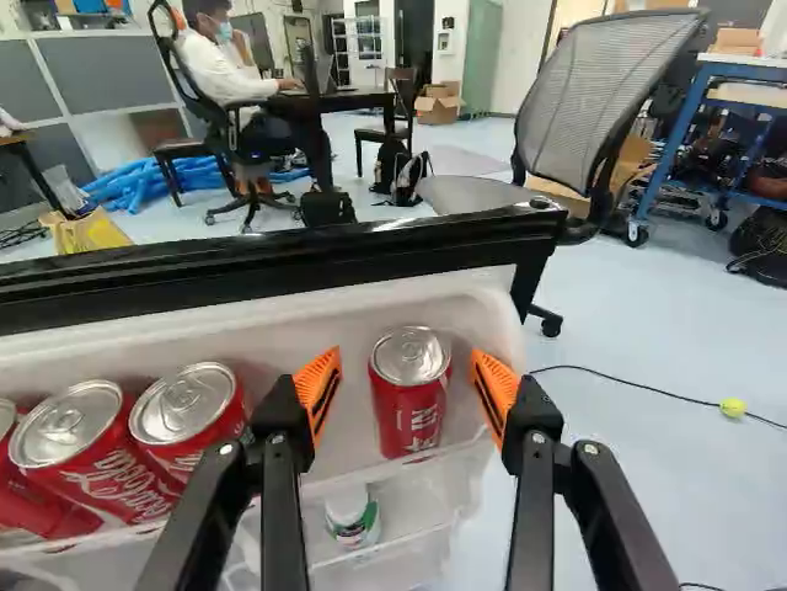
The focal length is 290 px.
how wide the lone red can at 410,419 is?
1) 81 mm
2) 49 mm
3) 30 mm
2) 49 mm
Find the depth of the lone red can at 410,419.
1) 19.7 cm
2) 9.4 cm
1) 19.7 cm
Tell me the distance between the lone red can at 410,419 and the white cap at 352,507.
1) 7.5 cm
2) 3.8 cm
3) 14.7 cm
3) 14.7 cm
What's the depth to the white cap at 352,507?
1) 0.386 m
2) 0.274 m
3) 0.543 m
2) 0.274 m
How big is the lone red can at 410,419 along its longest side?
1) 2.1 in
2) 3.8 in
2) 3.8 in
